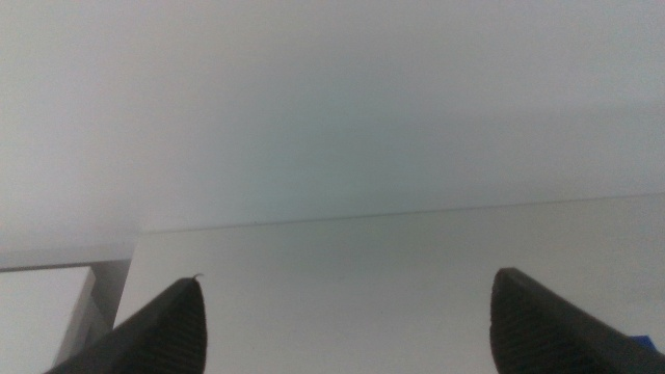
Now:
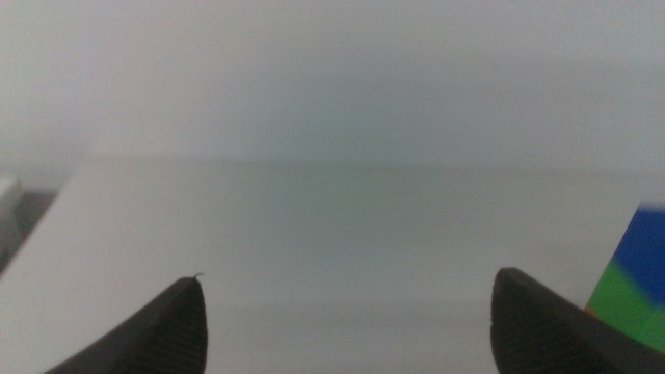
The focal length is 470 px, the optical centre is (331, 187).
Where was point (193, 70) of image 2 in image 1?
[229, 160]
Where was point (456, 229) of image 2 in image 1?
[470, 280]
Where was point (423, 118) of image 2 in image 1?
[437, 172]
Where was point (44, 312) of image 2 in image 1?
out of view
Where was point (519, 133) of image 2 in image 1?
[529, 172]
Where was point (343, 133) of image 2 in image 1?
[365, 191]
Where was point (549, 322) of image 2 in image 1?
on the gripper
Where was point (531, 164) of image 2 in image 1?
[543, 195]
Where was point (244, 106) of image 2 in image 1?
[276, 181]
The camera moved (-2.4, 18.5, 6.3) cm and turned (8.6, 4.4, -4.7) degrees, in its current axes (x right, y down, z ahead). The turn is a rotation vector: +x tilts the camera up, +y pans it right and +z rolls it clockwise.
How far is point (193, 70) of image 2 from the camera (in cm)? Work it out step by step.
Same point in image 1: (229, 160)
Lens distortion: small
Without the rotation = (229, 160) rotated by (-8.6, -4.4, 4.7) degrees = (190, 221)
Disparity in y = 221 - 70 = 151 px
Pixels from centre = 221 - 187 = 34 px
Depth = (focal length * move down - pixels from centre * move ahead) / disparity = (470 * 18.5 - 34 * 6.3) / 151 = (8695 - 214.2) / 151 = 8480.8 / 151 = 56.2 cm
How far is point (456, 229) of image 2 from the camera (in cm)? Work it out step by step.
Same point in image 1: (470, 280)
Lens distortion: small
Without the rotation = (470, 280) rotated by (-8.6, -4.4, 4.7) degrees = (426, 364)
Disparity in y = 364 - 229 = 135 px
Pixels from centre = 364 - 187 = 177 px
Depth = (focal length * move down - pixels from centre * move ahead) / disparity = (470 * 18.5 - 177 * 6.3) / 135 = (8695 - 1115.1) / 135 = 7579.9 / 135 = 56.1 cm
